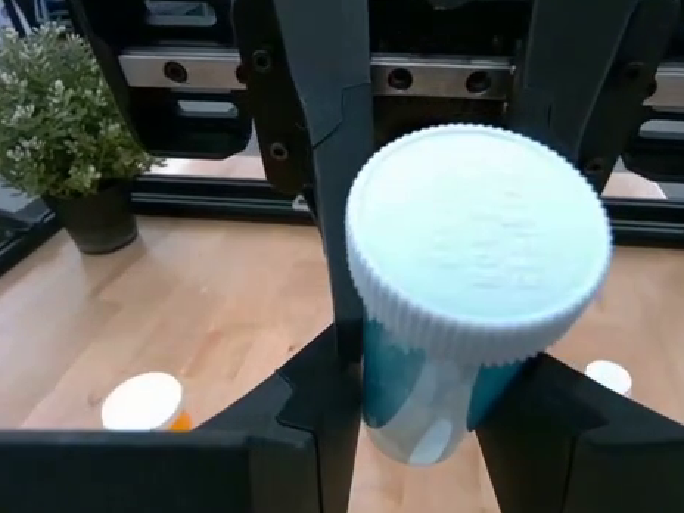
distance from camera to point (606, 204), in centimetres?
52.3 cm
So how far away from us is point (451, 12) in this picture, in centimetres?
11.6 cm
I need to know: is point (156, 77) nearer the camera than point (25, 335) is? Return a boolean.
true
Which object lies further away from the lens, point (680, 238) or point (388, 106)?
point (680, 238)
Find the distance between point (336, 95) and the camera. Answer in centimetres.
9.4 cm
